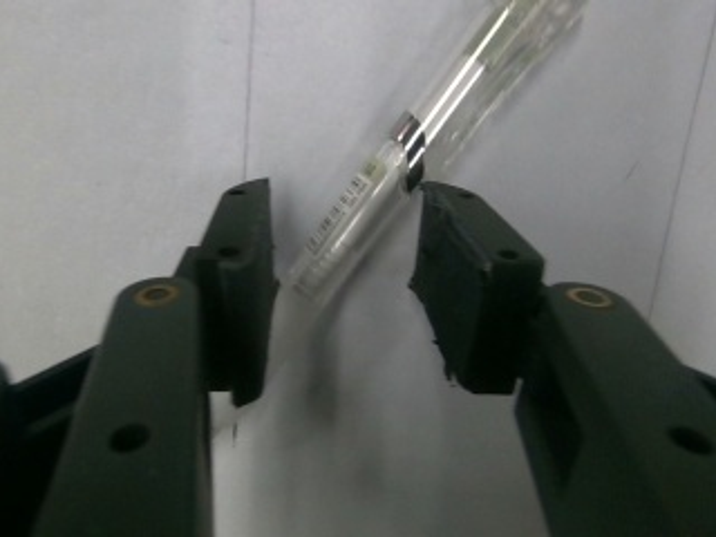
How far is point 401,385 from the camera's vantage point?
0.117 m

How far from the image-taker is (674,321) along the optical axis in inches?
4.50

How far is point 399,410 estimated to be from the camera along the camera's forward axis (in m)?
0.119

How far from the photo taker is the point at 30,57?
100 millimetres

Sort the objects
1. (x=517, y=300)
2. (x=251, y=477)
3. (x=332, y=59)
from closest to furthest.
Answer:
(x=517, y=300) → (x=332, y=59) → (x=251, y=477)

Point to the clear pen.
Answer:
[399,168]

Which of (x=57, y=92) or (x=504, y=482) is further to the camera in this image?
(x=504, y=482)

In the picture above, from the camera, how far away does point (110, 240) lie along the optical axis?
109mm

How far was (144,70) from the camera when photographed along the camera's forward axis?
102 mm

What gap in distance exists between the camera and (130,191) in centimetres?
10.7

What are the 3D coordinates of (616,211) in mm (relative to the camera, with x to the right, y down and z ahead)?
(55, -12, 109)

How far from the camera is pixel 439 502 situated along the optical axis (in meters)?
0.124

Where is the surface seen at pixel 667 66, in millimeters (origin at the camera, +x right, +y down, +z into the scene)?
(62, -41, 103)

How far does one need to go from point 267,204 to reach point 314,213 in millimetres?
19

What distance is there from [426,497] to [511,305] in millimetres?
72

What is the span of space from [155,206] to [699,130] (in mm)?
117

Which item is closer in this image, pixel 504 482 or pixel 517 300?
pixel 517 300

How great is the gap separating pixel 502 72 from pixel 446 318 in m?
0.054
